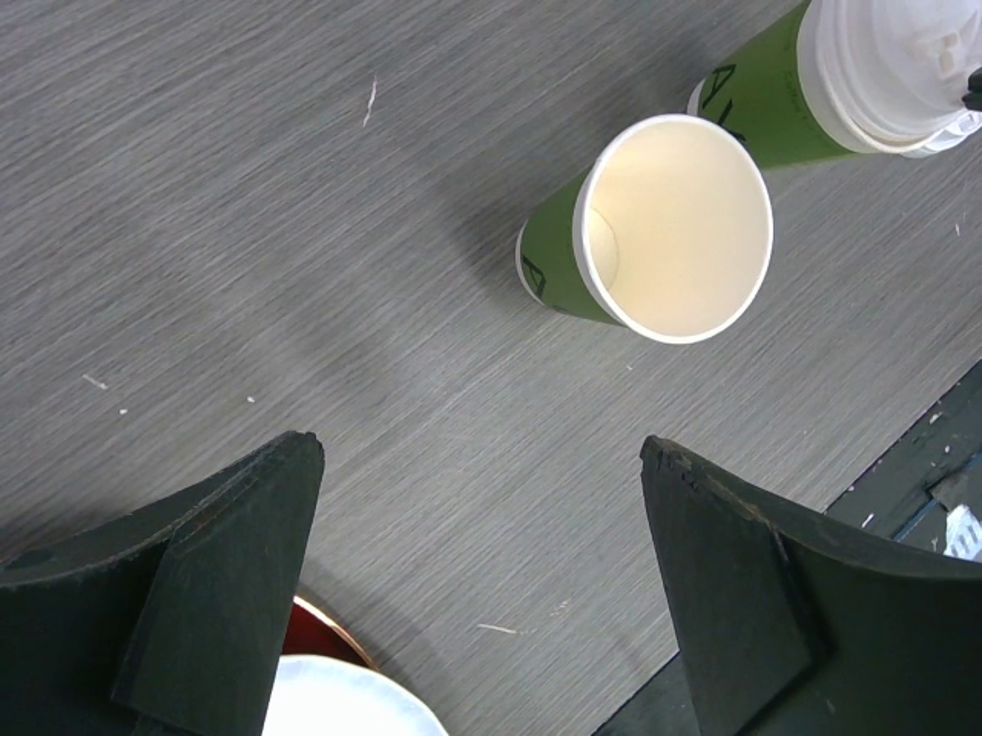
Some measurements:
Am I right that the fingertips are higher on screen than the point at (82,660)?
Yes.
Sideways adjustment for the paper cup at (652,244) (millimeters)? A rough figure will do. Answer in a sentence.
The side offset from the fingertips to the paper cup at (652,244) works out to 86 mm right.
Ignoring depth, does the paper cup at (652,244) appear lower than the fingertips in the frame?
No.
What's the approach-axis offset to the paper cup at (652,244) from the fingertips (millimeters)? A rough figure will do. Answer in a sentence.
Looking down the gripper's axis, the fingertips are behind the paper cup at (652,244) by 162 mm.
